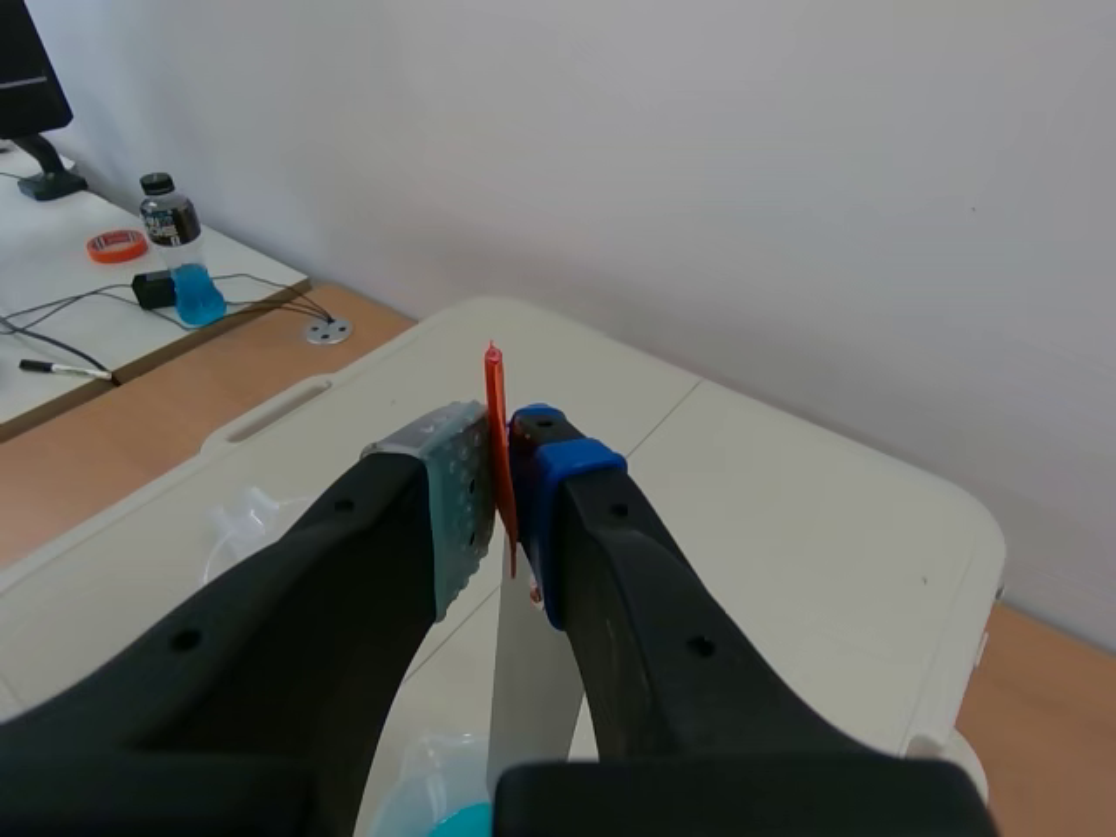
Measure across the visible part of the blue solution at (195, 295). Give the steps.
Actual span ~ 9.6 cm
Edge pixels: (180, 265), (210, 324)
Span in the image = sqrt((210 - 180)**2 + (324 - 265)**2) = 66 px
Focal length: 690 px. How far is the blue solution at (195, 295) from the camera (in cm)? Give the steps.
Distance from the camera = focal length * actual span / span in the image = 690 * 9.6 / 66 = 100.4 cm
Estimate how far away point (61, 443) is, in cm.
85.7
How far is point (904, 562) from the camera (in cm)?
49.0
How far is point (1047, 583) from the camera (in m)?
0.699
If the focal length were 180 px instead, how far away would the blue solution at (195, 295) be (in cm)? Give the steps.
Distance from the camera = focal length * actual span / span in the image = 180 * 9.6 / 66 = 26.2 cm
